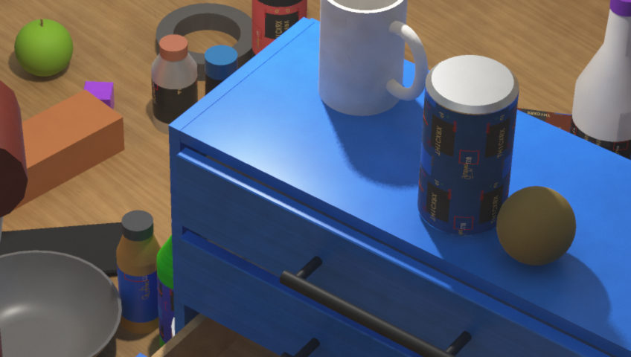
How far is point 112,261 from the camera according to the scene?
2.23m

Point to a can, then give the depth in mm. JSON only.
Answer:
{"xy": [466, 144], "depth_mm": 1555}

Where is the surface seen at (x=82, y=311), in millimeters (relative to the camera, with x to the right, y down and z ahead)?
(-228, 130, 2163)

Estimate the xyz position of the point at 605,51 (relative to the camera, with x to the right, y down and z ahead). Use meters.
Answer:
(0.278, -0.122, 2.129)

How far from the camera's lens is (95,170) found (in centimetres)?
234.5

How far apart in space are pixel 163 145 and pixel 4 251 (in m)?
0.24

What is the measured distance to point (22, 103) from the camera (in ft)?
7.97

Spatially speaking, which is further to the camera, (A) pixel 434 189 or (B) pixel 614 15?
(B) pixel 614 15

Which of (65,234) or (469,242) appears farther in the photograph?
(65,234)

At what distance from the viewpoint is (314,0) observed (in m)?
2.59

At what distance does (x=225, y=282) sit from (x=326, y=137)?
5.81 inches

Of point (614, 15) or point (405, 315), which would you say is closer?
point (405, 315)

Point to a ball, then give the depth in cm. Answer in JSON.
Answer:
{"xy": [536, 225], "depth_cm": 155.6}

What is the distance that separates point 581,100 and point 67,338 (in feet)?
1.80

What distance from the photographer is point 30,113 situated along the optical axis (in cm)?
241.6

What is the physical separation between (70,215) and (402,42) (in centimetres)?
68.5

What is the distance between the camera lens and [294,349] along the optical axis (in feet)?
5.72

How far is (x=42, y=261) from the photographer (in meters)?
2.18

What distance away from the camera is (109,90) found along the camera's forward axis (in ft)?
7.87
